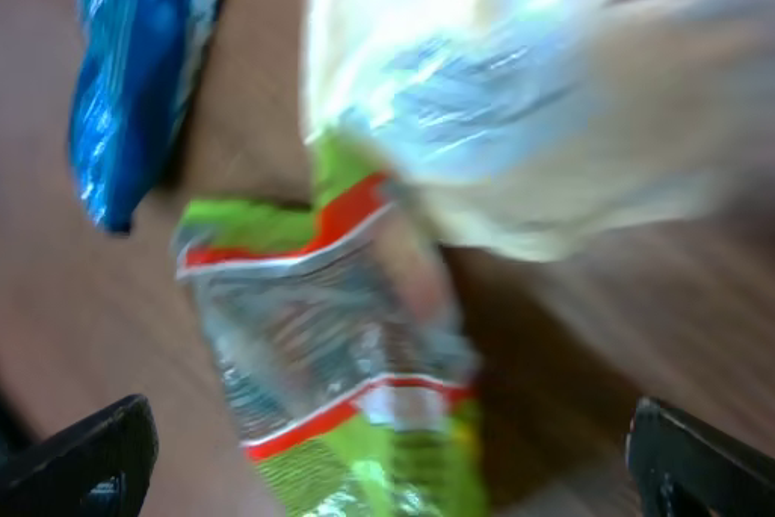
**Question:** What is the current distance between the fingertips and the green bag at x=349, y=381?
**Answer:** 5.3 centimeters

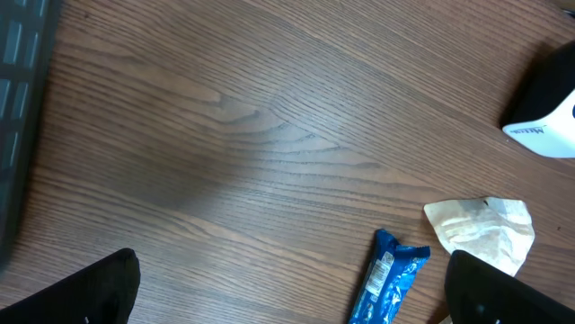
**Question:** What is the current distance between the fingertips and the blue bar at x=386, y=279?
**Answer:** 25.6 centimeters

